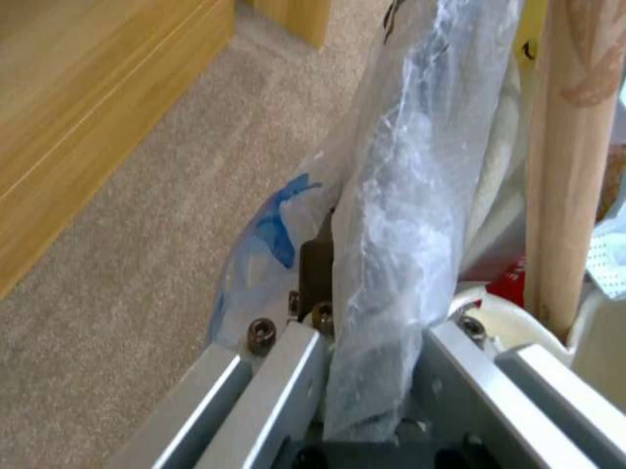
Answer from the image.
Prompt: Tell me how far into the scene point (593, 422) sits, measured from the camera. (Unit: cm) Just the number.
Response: 6.7

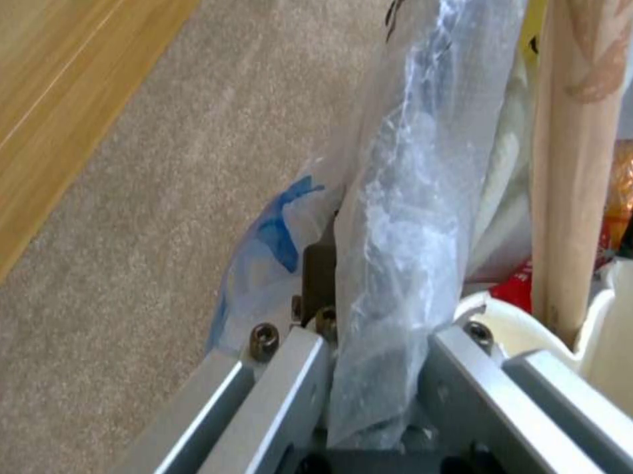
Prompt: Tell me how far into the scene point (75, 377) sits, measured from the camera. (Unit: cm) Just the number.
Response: 33.4

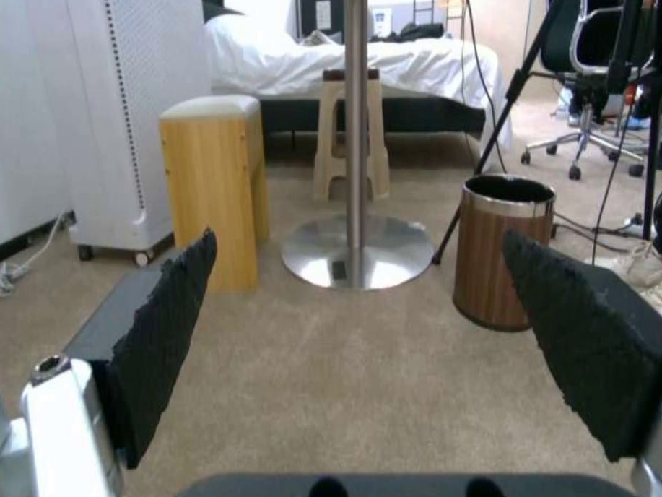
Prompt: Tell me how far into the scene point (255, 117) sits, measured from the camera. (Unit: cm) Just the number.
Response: 110.1

